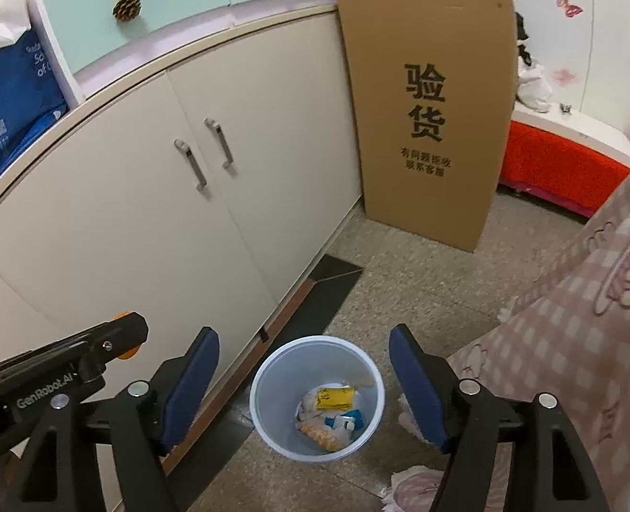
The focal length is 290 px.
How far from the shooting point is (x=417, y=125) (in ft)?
2.31

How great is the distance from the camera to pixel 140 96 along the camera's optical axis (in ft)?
1.04

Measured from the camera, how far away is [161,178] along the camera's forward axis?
403mm

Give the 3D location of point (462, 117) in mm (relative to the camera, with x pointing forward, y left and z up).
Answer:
(609, -370, 343)

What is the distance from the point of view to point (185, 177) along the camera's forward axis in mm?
441

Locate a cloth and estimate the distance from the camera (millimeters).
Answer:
(412, 489), 239 millimeters

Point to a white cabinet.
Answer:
(136, 227)

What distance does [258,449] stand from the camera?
636 millimetres

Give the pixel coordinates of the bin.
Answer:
(272, 432)

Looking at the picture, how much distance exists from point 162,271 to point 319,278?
0.57 m

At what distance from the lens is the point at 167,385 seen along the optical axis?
0.07m

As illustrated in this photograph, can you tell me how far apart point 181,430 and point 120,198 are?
40.1 cm

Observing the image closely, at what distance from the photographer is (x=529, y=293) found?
33.0 centimetres

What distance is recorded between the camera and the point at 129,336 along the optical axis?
13.0 cm

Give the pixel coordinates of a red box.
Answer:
(555,170)

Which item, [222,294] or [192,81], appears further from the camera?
[222,294]

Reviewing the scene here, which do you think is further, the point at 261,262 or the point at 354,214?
the point at 354,214

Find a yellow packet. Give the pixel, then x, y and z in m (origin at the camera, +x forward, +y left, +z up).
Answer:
(336, 396), at (0.653, -0.054, -0.339)

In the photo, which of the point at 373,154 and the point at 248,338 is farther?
the point at 373,154

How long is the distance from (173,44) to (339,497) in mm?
1042

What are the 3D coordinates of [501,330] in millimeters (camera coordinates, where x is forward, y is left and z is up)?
(223, -170, -68)

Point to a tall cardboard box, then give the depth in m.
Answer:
[427,117], 0.668 m

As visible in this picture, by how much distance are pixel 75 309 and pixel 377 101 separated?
32.56 inches
